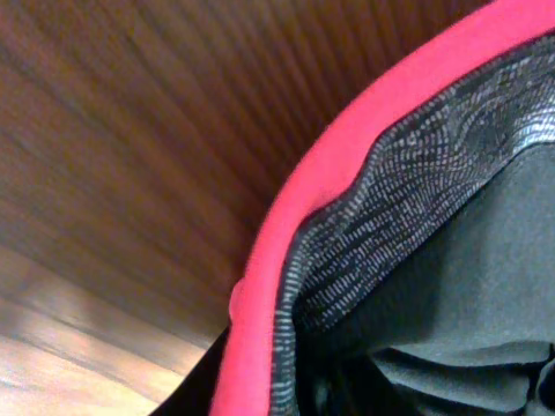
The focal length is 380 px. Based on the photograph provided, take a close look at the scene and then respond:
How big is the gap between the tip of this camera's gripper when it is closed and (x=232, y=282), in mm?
22

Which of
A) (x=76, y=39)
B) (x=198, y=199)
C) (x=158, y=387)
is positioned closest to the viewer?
(x=76, y=39)

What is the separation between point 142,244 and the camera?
0.070 m

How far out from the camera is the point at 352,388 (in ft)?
0.201

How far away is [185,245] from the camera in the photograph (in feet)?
0.244

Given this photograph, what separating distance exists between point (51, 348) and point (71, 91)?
50 mm

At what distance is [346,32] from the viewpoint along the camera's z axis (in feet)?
0.218

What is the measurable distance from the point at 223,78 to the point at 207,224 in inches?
1.12

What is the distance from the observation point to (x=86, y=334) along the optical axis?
75 mm

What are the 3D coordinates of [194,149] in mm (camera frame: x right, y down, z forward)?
(-14, -10, 65)

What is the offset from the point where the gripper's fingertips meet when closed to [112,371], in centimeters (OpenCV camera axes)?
(-3.7, 0.2, -1.2)

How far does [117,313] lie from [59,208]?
0.027m

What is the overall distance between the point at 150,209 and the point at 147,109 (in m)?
0.018

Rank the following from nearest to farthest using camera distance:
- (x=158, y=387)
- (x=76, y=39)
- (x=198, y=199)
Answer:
(x=76, y=39)
(x=198, y=199)
(x=158, y=387)

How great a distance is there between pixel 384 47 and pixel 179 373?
0.089 m

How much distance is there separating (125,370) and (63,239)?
0.039m

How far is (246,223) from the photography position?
0.259ft

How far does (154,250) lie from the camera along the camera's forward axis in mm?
72

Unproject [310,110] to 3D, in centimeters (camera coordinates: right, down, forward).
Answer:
(0.6, -1.9, 7.2)

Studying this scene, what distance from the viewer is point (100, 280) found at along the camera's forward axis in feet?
0.228

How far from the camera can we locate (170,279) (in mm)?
77

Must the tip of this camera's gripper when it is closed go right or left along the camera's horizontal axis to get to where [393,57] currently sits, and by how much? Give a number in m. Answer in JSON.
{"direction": "right", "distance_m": 0.022}

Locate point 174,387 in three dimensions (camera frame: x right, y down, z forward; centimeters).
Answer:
(-2.7, 4.6, 9.7)

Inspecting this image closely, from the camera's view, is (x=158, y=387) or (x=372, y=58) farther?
(x=158, y=387)

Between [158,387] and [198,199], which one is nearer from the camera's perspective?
[198,199]

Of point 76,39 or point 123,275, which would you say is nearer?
point 76,39
